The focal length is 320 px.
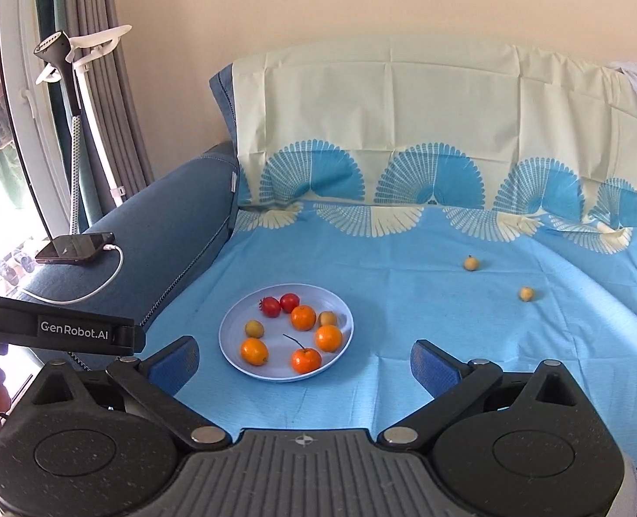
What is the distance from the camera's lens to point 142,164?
1.05 m

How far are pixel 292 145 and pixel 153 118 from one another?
617mm

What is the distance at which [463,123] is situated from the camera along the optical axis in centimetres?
66.0

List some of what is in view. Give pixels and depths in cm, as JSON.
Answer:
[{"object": "plate", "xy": [239, 316], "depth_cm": 50.4}]

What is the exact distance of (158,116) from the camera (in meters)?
0.97

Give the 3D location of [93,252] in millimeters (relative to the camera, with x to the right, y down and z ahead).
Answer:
(-332, -10, 401)

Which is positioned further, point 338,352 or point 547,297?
point 547,297

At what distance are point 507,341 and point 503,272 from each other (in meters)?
0.18

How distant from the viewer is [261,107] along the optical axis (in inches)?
28.88

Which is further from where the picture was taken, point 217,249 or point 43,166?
point 43,166

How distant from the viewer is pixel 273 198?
80.5cm

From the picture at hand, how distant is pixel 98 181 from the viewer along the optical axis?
83.8cm

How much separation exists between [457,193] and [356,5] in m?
0.55

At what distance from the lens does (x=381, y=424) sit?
0.34 metres

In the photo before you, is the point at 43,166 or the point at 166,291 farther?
the point at 43,166

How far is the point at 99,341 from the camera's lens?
0.470 feet

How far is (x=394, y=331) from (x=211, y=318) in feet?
0.96

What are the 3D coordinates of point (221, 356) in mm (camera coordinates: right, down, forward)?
(-139, 142, 444)
